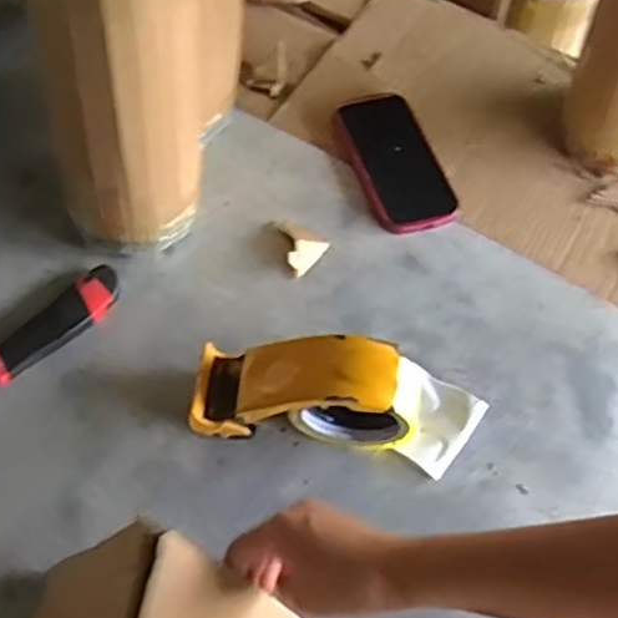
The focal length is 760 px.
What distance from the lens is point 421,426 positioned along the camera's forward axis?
0.607 m

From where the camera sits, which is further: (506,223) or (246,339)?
(506,223)

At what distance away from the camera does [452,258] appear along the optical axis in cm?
71.1

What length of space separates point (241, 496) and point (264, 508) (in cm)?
2.1

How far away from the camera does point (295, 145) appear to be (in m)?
0.756

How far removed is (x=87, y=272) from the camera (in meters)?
0.658

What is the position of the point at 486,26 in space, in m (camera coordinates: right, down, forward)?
(0.186, -0.296, 0.859)

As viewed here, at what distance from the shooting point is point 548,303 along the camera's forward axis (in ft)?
2.291

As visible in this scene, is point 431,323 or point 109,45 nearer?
point 109,45

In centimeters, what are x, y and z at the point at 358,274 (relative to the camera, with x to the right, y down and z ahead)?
(4.3, -2.9, 69.3)

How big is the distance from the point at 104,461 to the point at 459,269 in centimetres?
35.7

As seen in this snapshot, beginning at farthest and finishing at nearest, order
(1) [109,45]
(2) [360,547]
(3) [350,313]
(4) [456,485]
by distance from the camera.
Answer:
(3) [350,313] → (4) [456,485] → (1) [109,45] → (2) [360,547]

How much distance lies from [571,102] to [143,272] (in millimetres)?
437

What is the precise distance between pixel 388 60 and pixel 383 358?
40.5cm

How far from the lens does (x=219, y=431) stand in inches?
22.83

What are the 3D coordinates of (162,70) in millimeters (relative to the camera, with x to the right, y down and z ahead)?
(-101, -162, 531)

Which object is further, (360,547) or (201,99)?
(201,99)

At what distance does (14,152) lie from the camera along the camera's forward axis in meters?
0.742

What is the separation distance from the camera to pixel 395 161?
76.2 cm

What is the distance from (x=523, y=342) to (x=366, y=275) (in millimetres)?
146

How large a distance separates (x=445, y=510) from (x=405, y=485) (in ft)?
0.119

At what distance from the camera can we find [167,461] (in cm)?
58.4

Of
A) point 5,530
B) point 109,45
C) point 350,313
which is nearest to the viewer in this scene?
point 109,45
